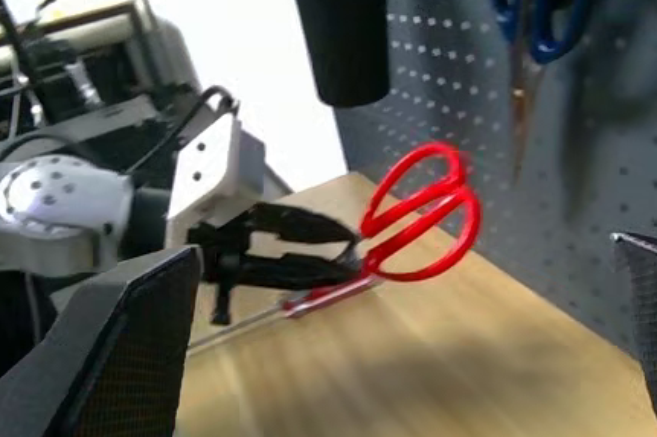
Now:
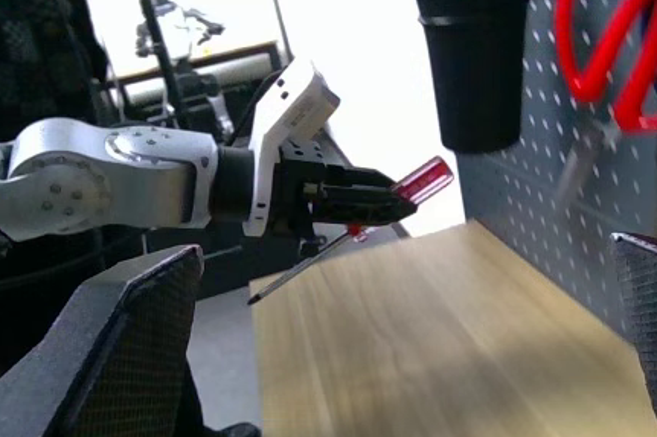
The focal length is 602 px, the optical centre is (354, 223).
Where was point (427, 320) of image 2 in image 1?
hidden
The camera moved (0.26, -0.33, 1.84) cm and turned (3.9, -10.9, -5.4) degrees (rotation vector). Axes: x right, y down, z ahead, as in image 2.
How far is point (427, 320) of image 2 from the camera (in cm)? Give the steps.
Match in image 1: hidden, so can't triangulate
Estimated depth ≈ 58.5 cm
